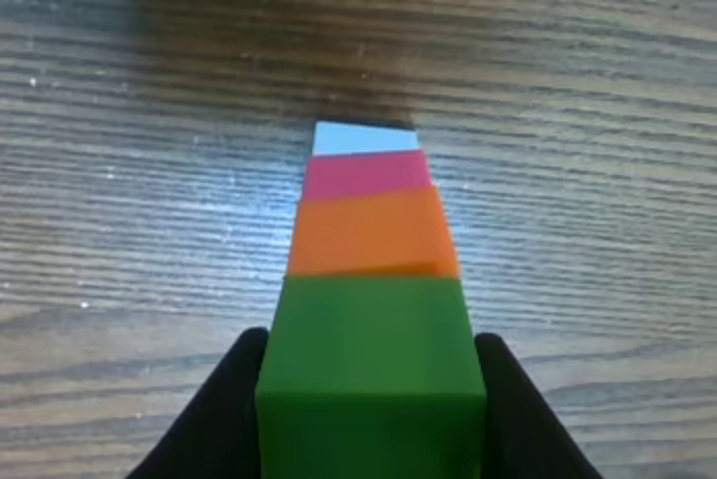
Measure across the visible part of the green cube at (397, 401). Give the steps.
True size ~ 2.4 cm
Opposite edges: (257, 401), (485, 401)
Size in pixels = 485 - 257 = 228 px
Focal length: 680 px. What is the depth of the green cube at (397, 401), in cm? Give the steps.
Distance = focal length * true size / size in pixels = 680 * 2.4 / 228 = 7.2 cm
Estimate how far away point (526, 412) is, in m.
0.069
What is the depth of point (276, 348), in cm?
7.7
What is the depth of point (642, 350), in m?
0.202
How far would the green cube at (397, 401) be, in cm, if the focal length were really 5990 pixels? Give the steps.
Distance = focal length * true size / size in pixels = 5990 * 2.4 / 228 = 63.1 cm
